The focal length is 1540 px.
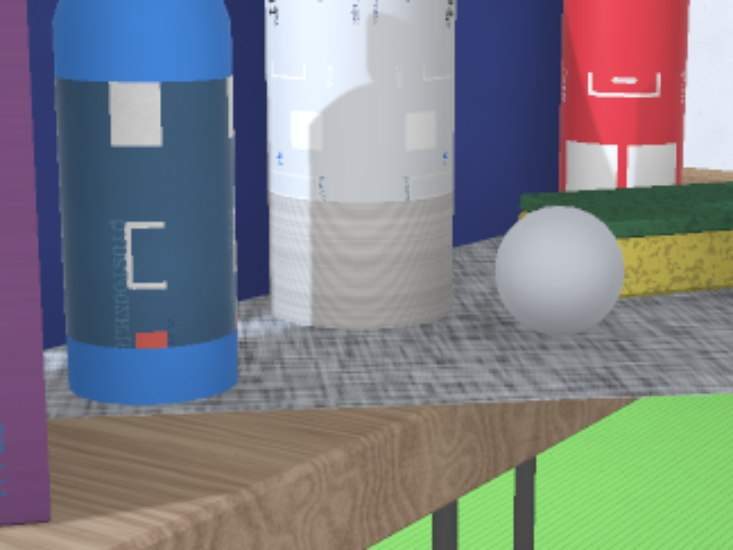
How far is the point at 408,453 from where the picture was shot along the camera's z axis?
0.390 metres

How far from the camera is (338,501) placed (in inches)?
14.41

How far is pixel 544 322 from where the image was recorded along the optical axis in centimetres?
45.9

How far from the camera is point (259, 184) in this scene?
521 mm

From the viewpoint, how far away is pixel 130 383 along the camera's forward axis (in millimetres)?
401

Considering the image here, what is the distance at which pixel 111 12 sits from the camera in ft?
1.256
